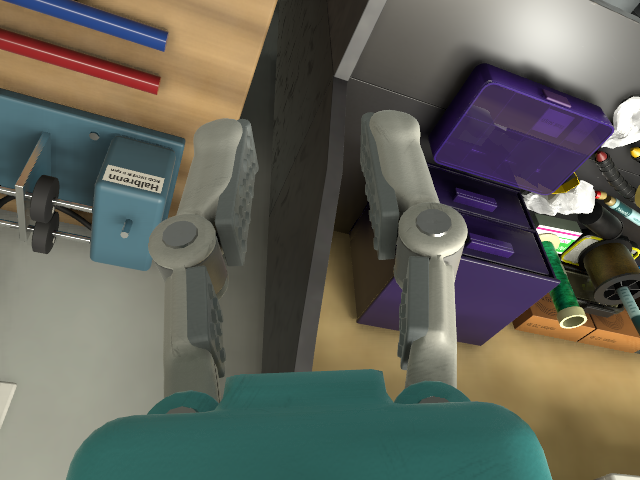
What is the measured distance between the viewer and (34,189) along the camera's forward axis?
38.8cm

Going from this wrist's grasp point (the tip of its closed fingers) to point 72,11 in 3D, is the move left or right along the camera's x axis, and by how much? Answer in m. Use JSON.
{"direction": "left", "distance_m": 0.171}

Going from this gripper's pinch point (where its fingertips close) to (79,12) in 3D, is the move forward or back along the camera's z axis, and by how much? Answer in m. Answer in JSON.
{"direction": "forward", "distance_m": 0.236}

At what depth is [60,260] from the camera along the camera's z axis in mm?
510

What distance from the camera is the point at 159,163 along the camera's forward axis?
16.94 inches

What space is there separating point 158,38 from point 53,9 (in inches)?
2.79

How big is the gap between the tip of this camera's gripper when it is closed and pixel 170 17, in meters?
0.313

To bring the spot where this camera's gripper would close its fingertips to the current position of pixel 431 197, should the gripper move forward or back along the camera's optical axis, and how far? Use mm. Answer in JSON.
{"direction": "back", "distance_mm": 18}

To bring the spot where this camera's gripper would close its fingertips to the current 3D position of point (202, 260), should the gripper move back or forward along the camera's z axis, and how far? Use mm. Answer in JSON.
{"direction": "back", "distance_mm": 25}

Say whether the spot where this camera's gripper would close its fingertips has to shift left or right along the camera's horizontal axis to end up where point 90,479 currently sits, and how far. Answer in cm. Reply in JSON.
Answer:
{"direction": "left", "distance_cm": 2.3}

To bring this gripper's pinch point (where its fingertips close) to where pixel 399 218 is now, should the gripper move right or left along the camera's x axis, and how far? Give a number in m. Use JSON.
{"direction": "right", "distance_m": 0.020}

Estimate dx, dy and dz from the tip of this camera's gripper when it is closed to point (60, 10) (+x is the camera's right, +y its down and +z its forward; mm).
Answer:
(-179, -144, 233)

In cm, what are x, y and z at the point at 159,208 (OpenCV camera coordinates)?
(-13.2, -2.6, 41.4)

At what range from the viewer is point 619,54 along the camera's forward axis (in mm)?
462

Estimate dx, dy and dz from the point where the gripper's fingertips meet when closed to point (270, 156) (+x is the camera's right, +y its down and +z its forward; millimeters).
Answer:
(-70, -105, 617)

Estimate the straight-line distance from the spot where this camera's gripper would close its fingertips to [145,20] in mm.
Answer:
320

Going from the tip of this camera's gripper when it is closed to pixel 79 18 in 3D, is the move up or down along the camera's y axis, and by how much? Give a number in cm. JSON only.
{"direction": "up", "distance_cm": 14.0}

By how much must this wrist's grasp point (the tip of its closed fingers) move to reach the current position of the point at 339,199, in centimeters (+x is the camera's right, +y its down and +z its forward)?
(2.6, -3.1, 47.4)
